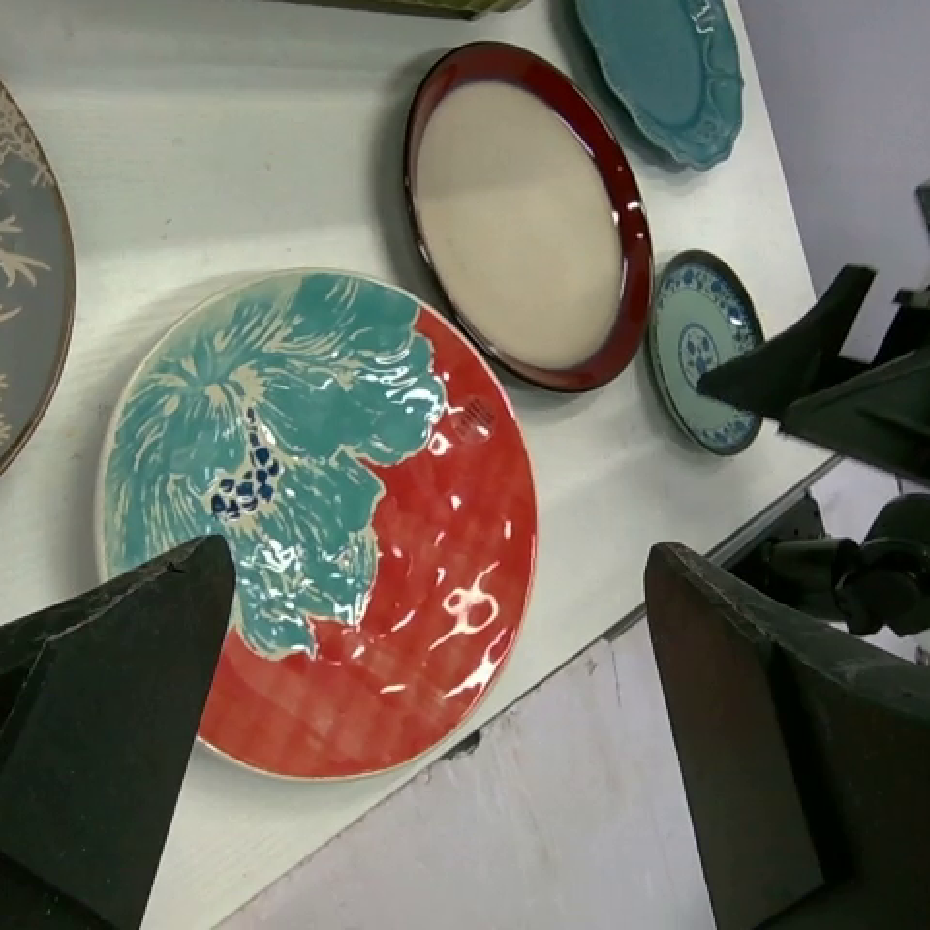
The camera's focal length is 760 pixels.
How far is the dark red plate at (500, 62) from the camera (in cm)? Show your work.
Physical span ≈ 19.9 cm
Opposite edges: (449, 55), (610, 378)
Span in pixels = sqrt((610 - 449)^2 + (378 - 55)^2) = 361 px
Distance from the camera = focal length * physical span / span in pixels = 760 * 19.9 / 361 = 41.9 cm
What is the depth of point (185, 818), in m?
0.29
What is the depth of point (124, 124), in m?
0.30
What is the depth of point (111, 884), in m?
0.10
